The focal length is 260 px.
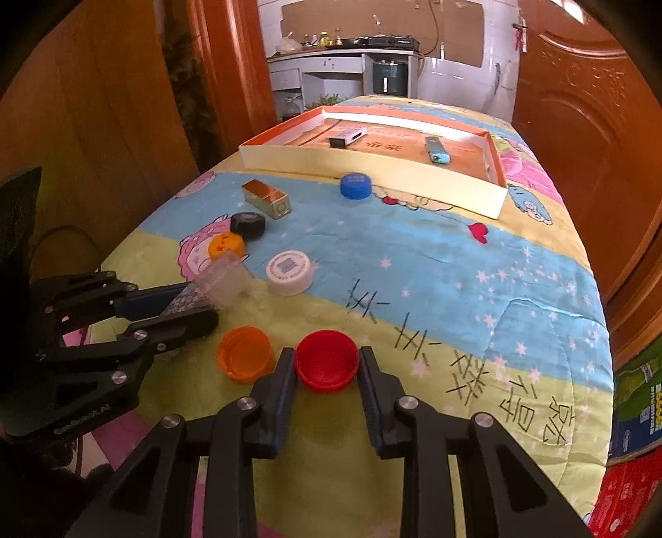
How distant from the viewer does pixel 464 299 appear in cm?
14.6

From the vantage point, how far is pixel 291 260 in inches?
6.39

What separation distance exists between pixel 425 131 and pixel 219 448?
45.9 centimetres

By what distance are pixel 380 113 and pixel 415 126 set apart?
6.3 cm

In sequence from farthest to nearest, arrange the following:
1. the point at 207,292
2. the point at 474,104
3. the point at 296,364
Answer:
the point at 474,104 → the point at 207,292 → the point at 296,364

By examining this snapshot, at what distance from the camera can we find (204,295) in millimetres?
134

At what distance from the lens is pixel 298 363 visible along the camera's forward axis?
0.11m

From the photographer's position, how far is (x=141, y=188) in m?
0.25

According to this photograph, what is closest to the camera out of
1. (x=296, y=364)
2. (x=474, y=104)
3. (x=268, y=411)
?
(x=268, y=411)

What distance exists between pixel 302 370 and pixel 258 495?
0.07m

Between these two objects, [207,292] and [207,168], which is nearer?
[207,292]

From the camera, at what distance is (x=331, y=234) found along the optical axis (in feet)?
0.63

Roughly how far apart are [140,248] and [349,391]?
0.821 ft

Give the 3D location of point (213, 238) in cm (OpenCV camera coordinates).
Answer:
(-10.2, -4.5, 20.6)

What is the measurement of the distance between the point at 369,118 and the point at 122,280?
0.44m

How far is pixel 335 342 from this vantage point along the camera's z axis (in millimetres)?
121

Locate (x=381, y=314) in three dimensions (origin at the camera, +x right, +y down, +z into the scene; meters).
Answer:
(0.031, 0.015, 0.146)

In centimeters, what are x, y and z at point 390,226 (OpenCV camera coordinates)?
(4.9, -4.9, 19.3)

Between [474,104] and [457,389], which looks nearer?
[457,389]

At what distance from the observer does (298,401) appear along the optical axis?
11.8 centimetres

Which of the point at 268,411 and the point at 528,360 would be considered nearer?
the point at 268,411

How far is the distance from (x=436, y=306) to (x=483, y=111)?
2.27 meters

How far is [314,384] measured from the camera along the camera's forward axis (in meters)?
0.11
